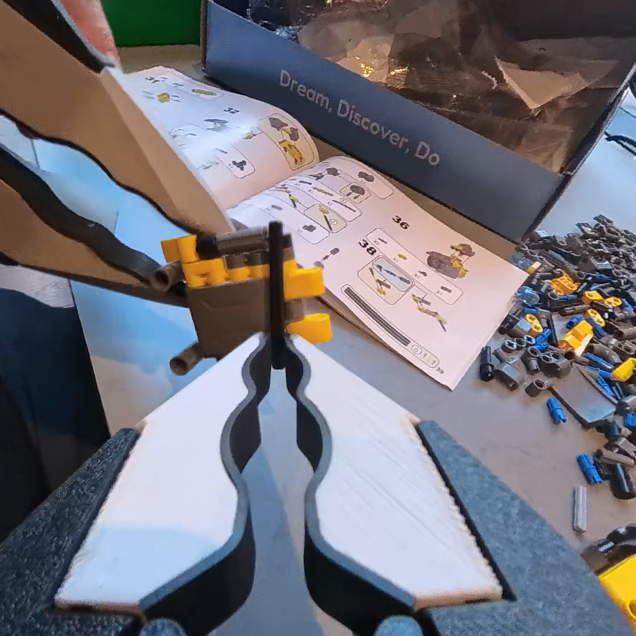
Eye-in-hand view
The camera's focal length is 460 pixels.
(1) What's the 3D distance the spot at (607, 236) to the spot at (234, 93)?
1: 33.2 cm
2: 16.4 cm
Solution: 1
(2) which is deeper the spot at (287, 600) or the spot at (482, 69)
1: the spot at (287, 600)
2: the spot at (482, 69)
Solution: 2
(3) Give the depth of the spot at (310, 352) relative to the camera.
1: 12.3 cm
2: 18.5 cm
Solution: 1
